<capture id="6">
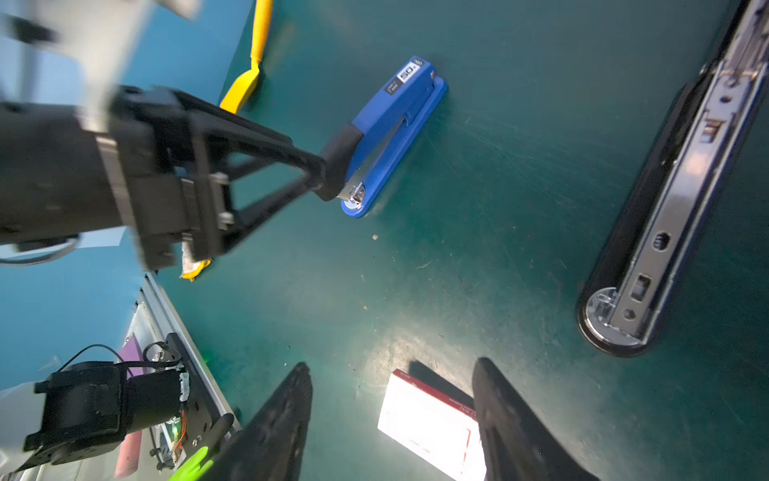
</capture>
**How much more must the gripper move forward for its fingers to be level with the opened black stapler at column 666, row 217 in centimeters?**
5.7

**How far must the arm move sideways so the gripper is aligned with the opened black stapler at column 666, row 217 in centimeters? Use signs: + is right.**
+14.1

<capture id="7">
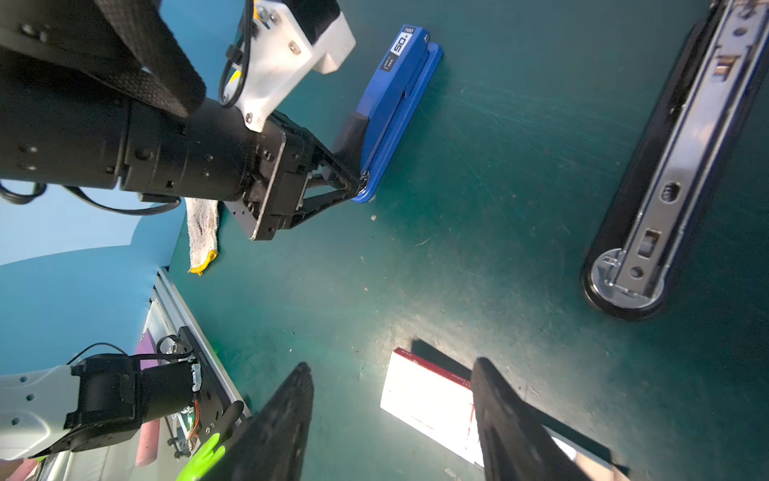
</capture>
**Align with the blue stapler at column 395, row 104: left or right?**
right

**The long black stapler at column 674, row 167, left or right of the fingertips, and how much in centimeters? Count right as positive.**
+13.4

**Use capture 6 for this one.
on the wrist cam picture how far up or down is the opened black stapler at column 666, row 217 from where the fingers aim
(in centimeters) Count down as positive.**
-2.8

